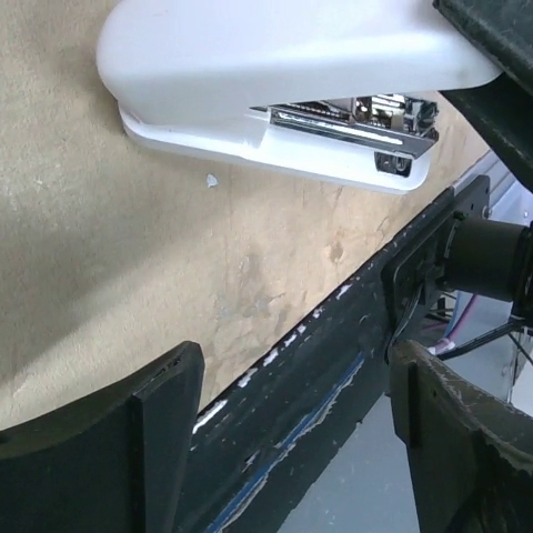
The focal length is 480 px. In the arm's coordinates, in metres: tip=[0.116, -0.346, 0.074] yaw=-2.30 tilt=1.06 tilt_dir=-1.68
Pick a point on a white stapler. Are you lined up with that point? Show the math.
White stapler: at (272, 83)
Going straight down, the gripper lands at: (161, 305)
Gap right in the image ≈ -0.012 m, ignoring height (the point only appears right of the landing spot because of the viewpoint)
Gap up in the image ≈ 0.076 m
Image right, in the arm's axes = (cos(yaw), sin(yaw)) = (cos(-2.30), sin(-2.30)) = (-0.666, -0.746)
Image up, in the arm's axes = (-sin(yaw), cos(yaw)) = (0.746, -0.666)
Move = gap right · image right + gap up · image up = -0.012 · (-0.666, -0.746) + 0.076 · (0.746, -0.666) = (0.065, -0.042) m
Target = tip + move = (0.116, -0.346) + (0.065, -0.042) = (0.181, -0.388) m
Length of the move = √(0.065² + (-0.042)²) = 0.077 m
Lined up (within 0.02 m)? 0.077 ≥ 0.02, so no
